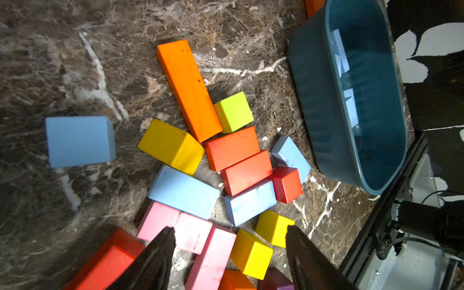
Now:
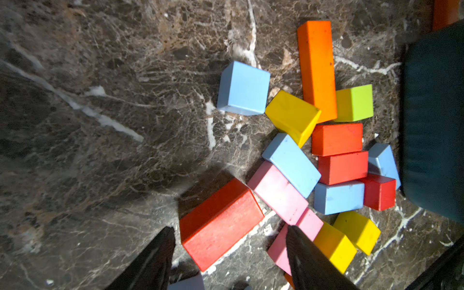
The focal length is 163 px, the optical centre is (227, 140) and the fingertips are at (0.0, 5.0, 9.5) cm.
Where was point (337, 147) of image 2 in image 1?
[231, 157]
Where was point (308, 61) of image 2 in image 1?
[173, 84]
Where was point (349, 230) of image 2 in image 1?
[265, 231]
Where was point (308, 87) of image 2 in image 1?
[182, 108]
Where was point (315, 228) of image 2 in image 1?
[227, 244]
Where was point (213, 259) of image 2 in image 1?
out of view
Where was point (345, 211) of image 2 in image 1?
[261, 212]
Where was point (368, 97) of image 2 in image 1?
[243, 104]
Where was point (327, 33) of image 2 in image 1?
[186, 52]
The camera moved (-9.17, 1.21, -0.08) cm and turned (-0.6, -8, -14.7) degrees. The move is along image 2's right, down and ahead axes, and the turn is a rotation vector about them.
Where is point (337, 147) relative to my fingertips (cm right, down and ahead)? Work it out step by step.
Same point in image 1: (231, 157)
Lens distortion: small
Corrected for the turn = (231, 157) rotated by (0.6, 8, 14.7) degrees = (249, 159)
Shift in x = 249 - 337 = -88 px
Pixels from centre = 249 - 227 = 22 px
Depth = (focal length * move right - pixels from centre * move ahead) / shift = (163 * (-9.17) - 22 * (-0.08)) / (-88) = (-1494.71 - (-1.76)) / (-88) = -1492.95 / (-88) = 17.0 cm
Right of the camera ≈ 11.6 cm
Down from the camera ≈ 0.6 cm
From the fingertips = (right, down, depth) - fingertips = (11.6, 0.6, 17.0) - (0.0, 5.0, 9.5) = (11.6, -4.4, 7.5) cm
Between the fingers? no
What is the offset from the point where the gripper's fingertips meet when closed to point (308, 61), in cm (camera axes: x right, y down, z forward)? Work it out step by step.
Same point in image 1: (173, 84)
Lens distortion: small
Corrected for the turn = (173, 84) rotated by (0.6, 8, 14.7) degrees = (212, 75)
Shift in x = 212 - 308 = -96 px
Pixels from centre = 212 - 227 = -15 px
Depth = (focal length * move right - pixels from centre * move ahead) / shift = (163 * (-9.17) - (-15) * (-0.08)) / (-96) = (-1494.71 - 1.2) / (-96) = -1495.91 / (-96) = 15.6 cm
Right of the camera ≈ 7.7 cm
Down from the camera ≈ -7.1 cm
From the fingertips = (right, down, depth) - fingertips = (7.7, -7.1, 15.6) - (0.0, 5.0, 9.5) = (7.7, -12.1, 6.1) cm
Between the fingers? no
